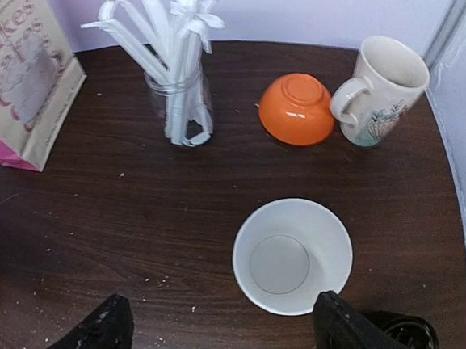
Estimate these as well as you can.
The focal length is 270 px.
Query: Estimate the vertical offset, in the gripper frame, from the end-effector axis to the cup at (371, 90). In mm, please.
Result: 56 mm up
Query: Relative to the gripper, how far over to the left or right is the cup at (371, 90)? In mm, please.
Result: 171 mm right
Query: To get my fingers lined up with the orange bowl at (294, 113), which way and how far do I move sideways? In mm, please.
Result: 98 mm right
Query: Robot, how far forward along the tool axis is the orange bowl from your fingertips? In mm, please.
Result: 283 mm
